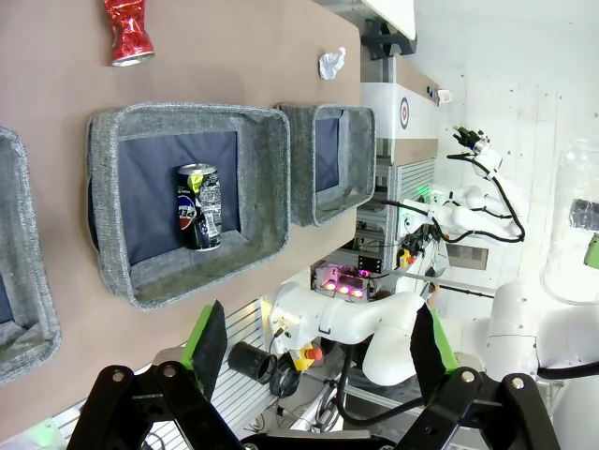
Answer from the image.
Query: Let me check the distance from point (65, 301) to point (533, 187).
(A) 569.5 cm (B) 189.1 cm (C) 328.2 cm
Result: (C) 328.2 cm
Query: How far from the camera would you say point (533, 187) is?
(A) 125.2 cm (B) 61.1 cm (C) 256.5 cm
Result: (C) 256.5 cm
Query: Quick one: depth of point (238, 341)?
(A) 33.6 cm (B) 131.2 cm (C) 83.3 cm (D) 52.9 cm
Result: (C) 83.3 cm
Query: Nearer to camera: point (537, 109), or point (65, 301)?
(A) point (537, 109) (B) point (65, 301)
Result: (B) point (65, 301)
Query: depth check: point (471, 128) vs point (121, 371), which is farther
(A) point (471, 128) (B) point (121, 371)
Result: (A) point (471, 128)
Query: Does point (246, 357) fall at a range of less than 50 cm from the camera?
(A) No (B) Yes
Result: (A) No
